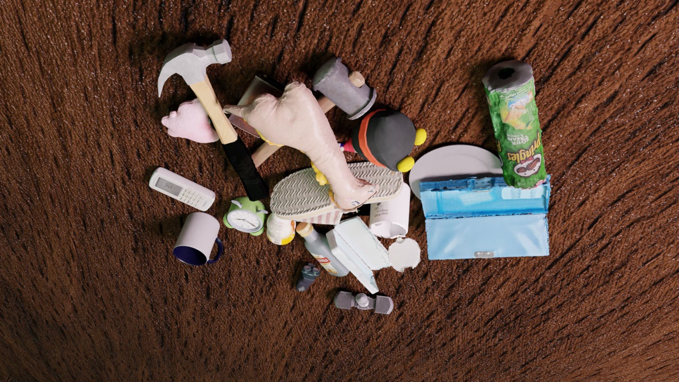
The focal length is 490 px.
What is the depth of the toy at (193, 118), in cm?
88.1
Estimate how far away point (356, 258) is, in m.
1.062
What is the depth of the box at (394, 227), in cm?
94.0
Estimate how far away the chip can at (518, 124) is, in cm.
77.5
